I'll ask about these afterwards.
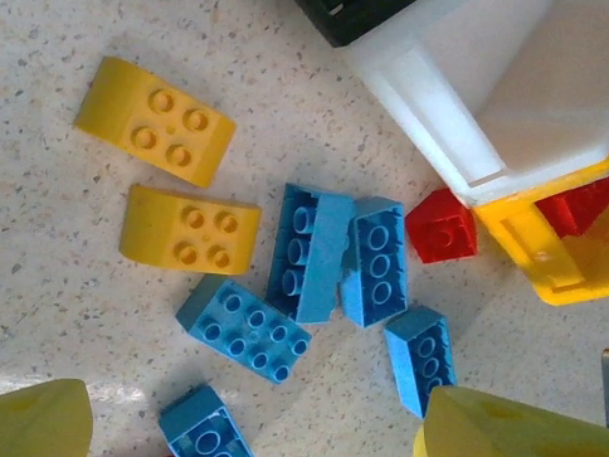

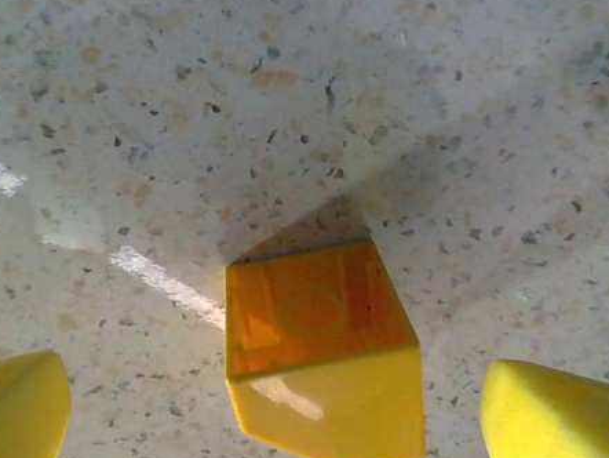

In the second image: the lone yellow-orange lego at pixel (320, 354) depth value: 3 in
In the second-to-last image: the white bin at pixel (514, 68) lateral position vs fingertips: Right by 6 in
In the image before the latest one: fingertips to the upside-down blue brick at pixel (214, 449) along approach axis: 4 in
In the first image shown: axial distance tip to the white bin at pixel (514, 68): 10 in
